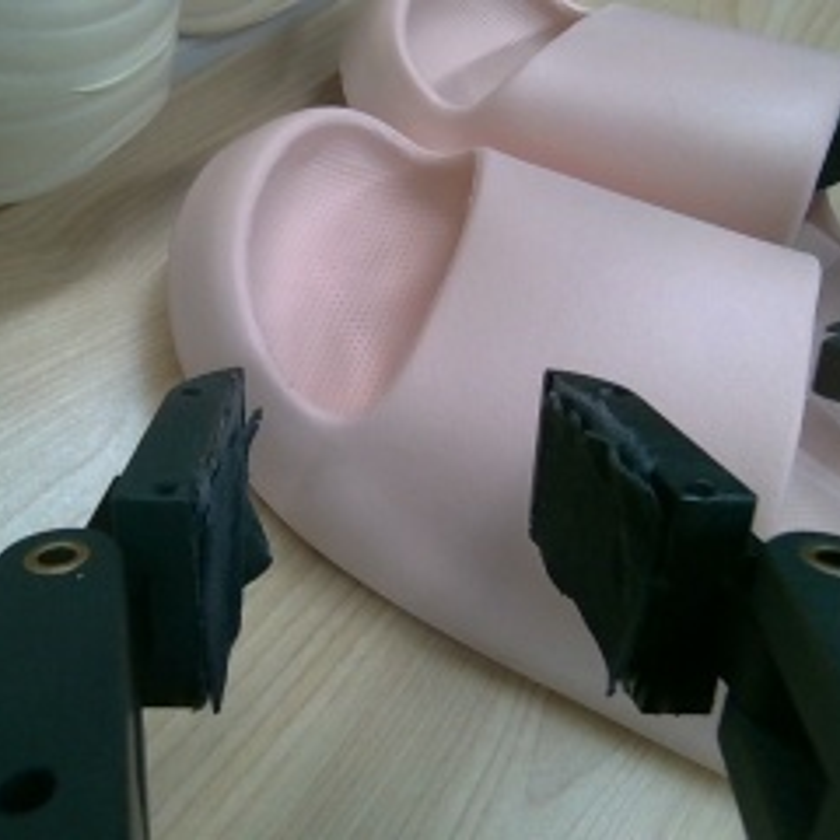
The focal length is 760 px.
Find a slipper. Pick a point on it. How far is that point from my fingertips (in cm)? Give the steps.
Where the fingertips would meet: at (383, 470), depth ≈ 11.4 cm
Slipper: at (397, 271), depth ≈ 18.6 cm
Forward = object depth − fingertip depth = 18.6 − 11.4 = 7.2 cm
Right of the fingertips ≈ 1.0 cm
Down from the fingertips ≈ -4.4 cm
Total distance = √(forward² + right² + down²) = √(7.2² + 1.0² + (-4.4)²) = 8.5 cm
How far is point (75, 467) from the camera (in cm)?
17.2
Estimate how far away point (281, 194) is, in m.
0.180
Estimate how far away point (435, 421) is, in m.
0.155
